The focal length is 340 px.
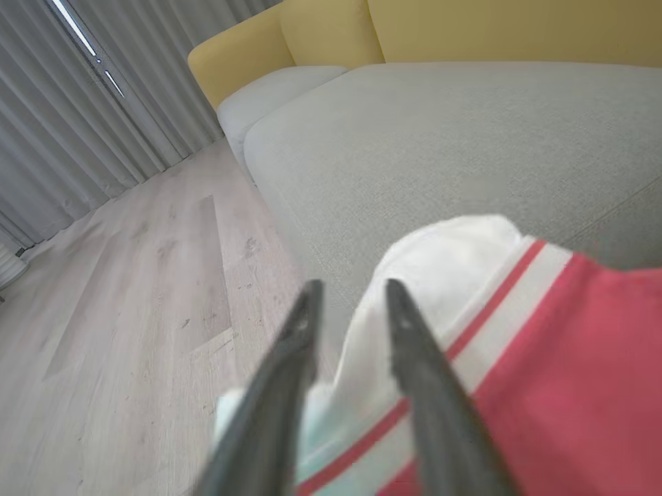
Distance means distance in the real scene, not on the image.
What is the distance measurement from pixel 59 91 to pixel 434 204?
3.292m

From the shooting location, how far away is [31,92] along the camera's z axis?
8.353 feet

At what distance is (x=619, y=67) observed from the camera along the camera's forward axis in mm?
453

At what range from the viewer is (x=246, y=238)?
52.60 inches

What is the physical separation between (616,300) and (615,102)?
1.315ft

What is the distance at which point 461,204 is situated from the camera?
13.52 inches

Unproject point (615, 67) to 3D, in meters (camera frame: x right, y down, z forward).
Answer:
(0.411, -0.263, 0.458)

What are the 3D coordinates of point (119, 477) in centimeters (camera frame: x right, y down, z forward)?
(-45.5, 49.4, 70.8)

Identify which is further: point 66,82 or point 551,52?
point 66,82

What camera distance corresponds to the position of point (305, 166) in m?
0.623

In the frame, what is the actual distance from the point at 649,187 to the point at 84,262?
2.382 metres

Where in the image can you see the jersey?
[600, 373]

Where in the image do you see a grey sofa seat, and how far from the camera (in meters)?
[497, 138], 0.399 meters

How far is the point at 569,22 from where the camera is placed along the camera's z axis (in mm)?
543

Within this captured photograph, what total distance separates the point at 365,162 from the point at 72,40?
121.73 inches

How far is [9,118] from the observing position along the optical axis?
2.562 metres

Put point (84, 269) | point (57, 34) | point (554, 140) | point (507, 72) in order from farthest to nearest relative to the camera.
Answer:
1. point (57, 34)
2. point (84, 269)
3. point (507, 72)
4. point (554, 140)

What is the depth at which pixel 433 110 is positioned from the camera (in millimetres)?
539

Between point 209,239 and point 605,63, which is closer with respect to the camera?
point 605,63
